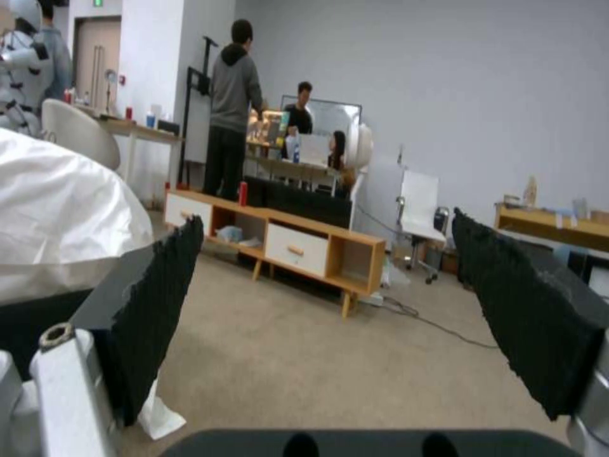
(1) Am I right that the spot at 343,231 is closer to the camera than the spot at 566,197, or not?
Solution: yes
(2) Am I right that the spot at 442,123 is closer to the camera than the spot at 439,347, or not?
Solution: no
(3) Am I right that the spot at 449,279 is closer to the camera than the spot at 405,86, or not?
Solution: yes
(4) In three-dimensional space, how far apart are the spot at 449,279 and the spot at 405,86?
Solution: around 230 centimetres
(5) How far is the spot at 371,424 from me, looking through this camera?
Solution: around 105 centimetres
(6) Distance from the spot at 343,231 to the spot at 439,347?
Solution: around 77 centimetres
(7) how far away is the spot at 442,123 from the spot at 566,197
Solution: around 166 centimetres
